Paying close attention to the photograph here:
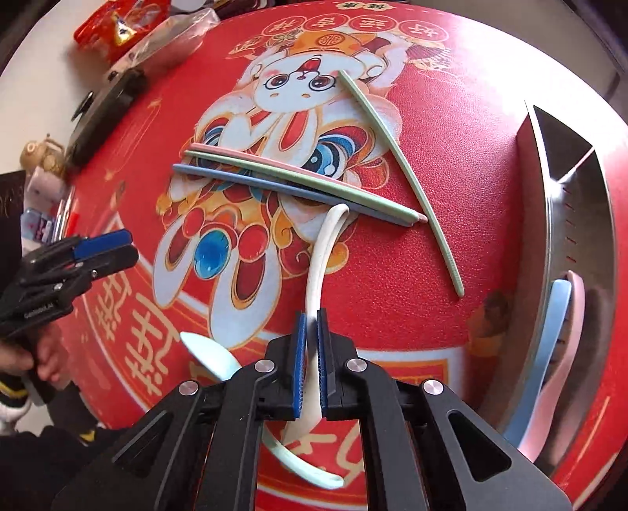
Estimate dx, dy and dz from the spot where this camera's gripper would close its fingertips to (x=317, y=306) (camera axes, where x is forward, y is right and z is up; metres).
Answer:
(0.000, 0.003, 0.012)

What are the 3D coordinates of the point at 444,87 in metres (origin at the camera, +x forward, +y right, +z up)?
(0.160, 0.129, 0.166)

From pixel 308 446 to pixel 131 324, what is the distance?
0.640ft

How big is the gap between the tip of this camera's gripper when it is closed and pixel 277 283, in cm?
4.2

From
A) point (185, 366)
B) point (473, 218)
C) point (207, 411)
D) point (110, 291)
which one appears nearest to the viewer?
point (207, 411)

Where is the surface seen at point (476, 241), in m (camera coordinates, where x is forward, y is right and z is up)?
(0.131, 0.109, 0.013)

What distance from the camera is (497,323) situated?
0.382ft

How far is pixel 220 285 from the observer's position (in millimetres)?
169

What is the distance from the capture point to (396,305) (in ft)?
0.45

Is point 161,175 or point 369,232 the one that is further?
point 161,175

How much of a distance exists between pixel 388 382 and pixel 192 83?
41.1cm

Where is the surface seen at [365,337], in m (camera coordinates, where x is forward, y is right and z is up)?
(0.137, 0.033, -0.046)

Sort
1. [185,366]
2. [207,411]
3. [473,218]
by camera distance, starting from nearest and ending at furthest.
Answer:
1. [207,411]
2. [473,218]
3. [185,366]

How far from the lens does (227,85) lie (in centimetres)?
23.0

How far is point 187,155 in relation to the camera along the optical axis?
0.699ft

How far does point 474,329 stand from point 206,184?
9.23 inches

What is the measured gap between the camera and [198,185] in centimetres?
19.7

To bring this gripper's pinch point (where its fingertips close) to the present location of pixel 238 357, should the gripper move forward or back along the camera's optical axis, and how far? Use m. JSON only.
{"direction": "forward", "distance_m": 0.025}

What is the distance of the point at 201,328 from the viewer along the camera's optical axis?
0.544 feet

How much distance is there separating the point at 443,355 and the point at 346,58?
29.1cm

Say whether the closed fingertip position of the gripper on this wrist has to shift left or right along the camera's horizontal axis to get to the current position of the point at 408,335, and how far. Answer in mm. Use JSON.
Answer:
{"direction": "right", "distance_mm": 58}

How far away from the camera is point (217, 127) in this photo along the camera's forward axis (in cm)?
21.1

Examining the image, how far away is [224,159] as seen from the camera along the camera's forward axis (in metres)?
0.19

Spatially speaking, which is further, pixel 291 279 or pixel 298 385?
pixel 291 279

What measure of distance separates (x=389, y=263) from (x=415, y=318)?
1.48 inches

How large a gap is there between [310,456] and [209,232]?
0.18 meters

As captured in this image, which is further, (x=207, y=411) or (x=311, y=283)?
(x=311, y=283)
